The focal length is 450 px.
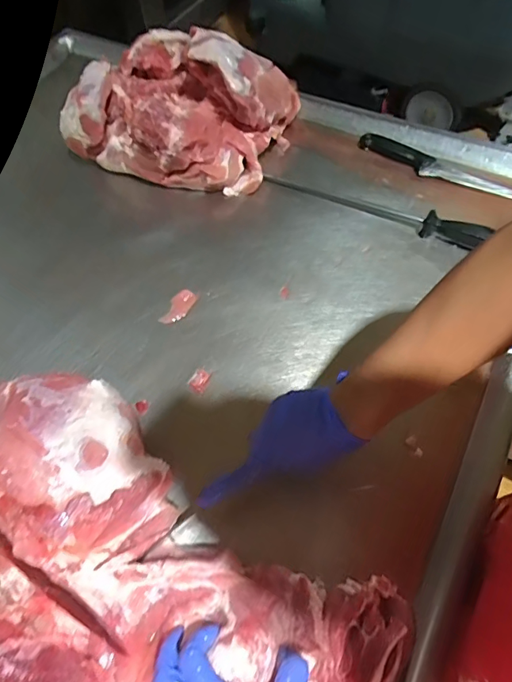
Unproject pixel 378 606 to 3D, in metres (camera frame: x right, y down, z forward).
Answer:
(0.126, 0.273, 0.463)

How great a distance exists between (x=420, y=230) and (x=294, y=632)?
57.7 centimetres

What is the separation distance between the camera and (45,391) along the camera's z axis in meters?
0.470

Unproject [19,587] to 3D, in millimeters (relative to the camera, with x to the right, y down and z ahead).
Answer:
(-220, 229, 420)

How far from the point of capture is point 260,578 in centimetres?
44.4

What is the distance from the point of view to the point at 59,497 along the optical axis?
410 millimetres

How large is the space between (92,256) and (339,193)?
16.76 inches

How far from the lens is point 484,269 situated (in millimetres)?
338

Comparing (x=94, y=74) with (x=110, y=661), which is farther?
(x=94, y=74)

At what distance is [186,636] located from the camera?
0.419 metres

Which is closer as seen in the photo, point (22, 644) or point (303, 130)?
point (22, 644)

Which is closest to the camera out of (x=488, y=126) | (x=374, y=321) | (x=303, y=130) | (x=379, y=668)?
(x=379, y=668)

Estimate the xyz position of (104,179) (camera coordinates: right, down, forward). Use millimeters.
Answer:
(-278, -296, 829)

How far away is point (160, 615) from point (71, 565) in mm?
105

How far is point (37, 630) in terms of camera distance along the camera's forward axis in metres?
0.403

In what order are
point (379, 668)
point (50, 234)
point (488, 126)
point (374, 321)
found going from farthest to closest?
point (488, 126), point (50, 234), point (374, 321), point (379, 668)

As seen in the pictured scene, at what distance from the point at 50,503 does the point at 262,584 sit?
0.215 m

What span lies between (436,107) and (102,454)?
6.550 feet

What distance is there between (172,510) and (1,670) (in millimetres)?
186

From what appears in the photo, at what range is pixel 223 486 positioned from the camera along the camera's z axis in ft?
1.513

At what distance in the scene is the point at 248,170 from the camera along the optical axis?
2.525 ft

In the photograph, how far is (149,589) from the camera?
17.96 inches

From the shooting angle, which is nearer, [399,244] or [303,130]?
[399,244]
